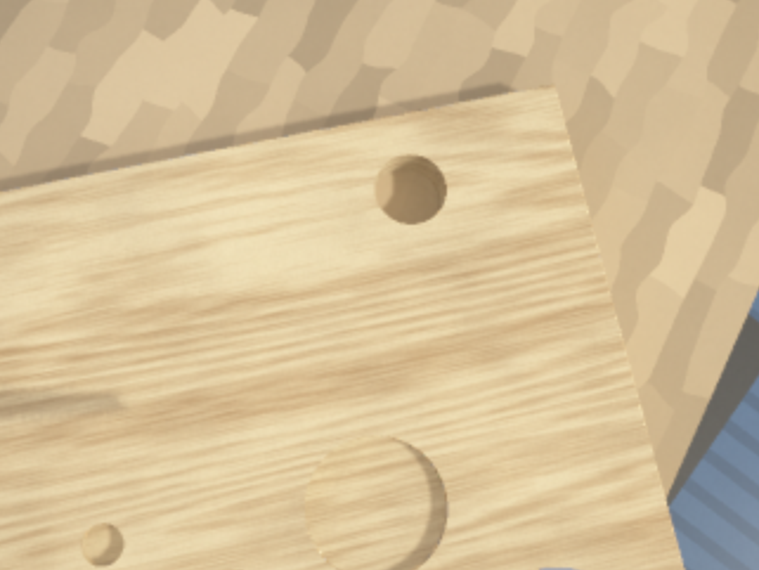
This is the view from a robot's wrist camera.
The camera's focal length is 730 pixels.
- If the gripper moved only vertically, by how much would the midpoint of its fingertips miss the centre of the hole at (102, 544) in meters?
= 0.054
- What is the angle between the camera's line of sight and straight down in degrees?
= 13
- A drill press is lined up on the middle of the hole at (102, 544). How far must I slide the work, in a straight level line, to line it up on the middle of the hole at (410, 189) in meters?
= 0.127
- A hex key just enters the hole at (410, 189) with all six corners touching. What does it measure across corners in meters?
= 0.021
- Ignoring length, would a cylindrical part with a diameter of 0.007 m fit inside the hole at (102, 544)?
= Yes
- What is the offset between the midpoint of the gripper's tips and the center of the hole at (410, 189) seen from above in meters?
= 0.097
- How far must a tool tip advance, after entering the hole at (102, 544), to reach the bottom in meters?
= 0.004
